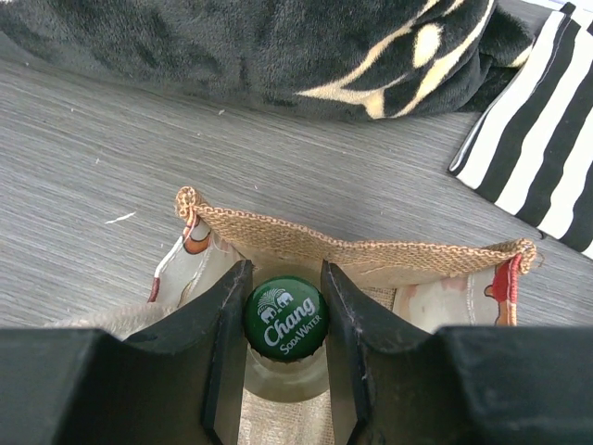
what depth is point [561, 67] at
306 mm.
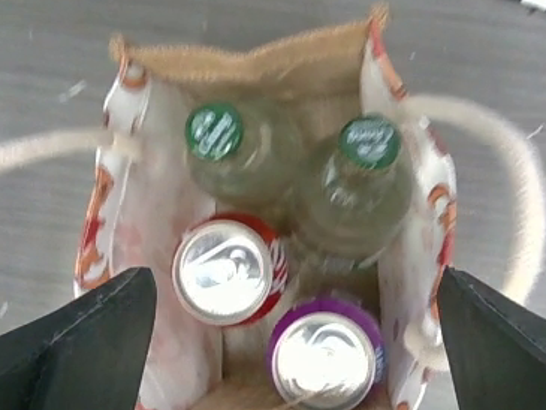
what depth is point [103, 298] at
122 mm.
